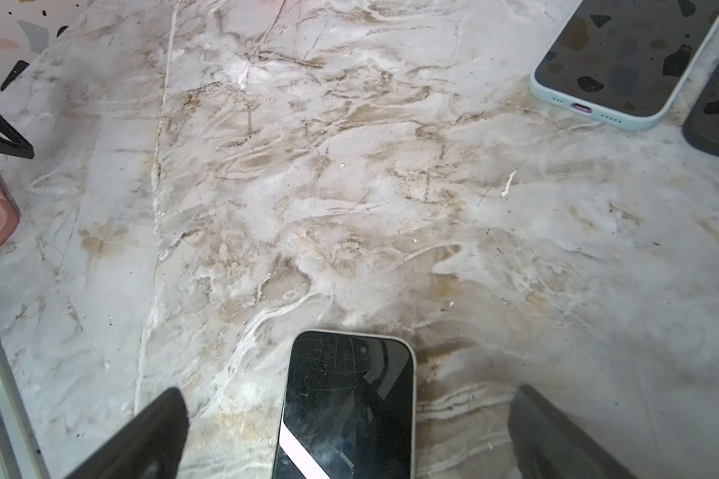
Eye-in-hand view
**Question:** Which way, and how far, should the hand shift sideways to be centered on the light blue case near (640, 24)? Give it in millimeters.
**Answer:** right 182

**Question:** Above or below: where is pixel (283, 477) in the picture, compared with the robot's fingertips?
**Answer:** below

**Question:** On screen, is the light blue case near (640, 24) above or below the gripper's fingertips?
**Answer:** above

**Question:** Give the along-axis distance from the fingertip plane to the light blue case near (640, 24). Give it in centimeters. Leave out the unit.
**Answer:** 16.8

